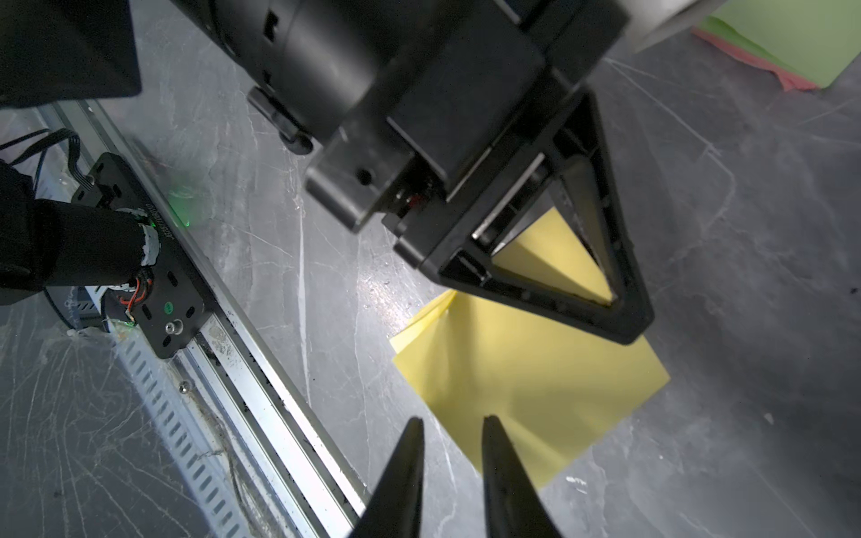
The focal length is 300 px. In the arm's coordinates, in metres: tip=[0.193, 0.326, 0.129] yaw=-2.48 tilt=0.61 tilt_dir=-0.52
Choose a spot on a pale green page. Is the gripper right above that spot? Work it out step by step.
Pale green page: at (799, 25)
Spot straight below the gripper: (461, 406)
Error right in the image ≈ 0.176 m
Error up in the image ≈ 0.184 m
Image right, in the arm's axes = (cos(yaw), sin(yaw)) = (cos(-2.48), sin(-2.48)) = (-0.789, -0.614)
Image up, in the arm's axes = (-sin(yaw), cos(yaw)) = (0.614, -0.789)
Move = error right × image right + error up × image up = 0.176 × (-0.789, -0.614) + 0.184 × (0.614, -0.789) = (-0.026, -0.253) m
Goal = tip + move = (0.193, 0.326) + (-0.026, -0.253) = (0.167, 0.073) m
Distance to move = √((-0.026)² + (-0.253)²) = 0.254 m
Lined up (within 0.02 m)? 0.254 ≥ 0.02, so no
